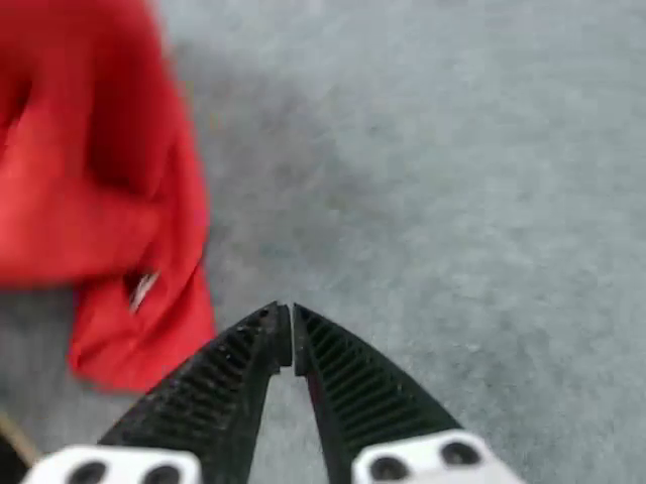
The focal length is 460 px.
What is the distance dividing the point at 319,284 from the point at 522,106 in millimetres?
179

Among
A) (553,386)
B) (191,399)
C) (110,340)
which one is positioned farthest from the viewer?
(553,386)

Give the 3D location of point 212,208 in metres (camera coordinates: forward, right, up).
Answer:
(0.283, -0.065, 0.017)

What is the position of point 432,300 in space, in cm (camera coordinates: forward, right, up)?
(30.4, 7.7, -4.3)

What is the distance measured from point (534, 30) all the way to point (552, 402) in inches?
9.95

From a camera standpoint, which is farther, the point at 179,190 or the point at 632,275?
the point at 632,275

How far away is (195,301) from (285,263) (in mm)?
60

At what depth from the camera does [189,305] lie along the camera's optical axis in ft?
0.914

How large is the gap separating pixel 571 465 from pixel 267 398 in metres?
0.222

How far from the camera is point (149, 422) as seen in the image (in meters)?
0.085

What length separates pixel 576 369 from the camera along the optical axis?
1.052 ft

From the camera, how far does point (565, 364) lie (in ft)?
1.048

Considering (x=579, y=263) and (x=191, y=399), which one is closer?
(x=191, y=399)

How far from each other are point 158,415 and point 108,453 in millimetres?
13

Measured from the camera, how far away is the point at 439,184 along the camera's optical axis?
30.1cm

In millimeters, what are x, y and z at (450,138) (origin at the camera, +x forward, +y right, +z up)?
(300, 87, 64)

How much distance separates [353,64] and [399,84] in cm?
3.2

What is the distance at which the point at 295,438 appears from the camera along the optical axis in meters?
0.298

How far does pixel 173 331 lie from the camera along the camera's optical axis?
0.911 feet

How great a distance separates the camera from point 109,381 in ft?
0.908

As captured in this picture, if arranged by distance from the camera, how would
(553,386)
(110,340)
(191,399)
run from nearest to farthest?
(191,399) < (110,340) < (553,386)

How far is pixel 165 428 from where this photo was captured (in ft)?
0.273

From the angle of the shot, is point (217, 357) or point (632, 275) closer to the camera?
point (217, 357)
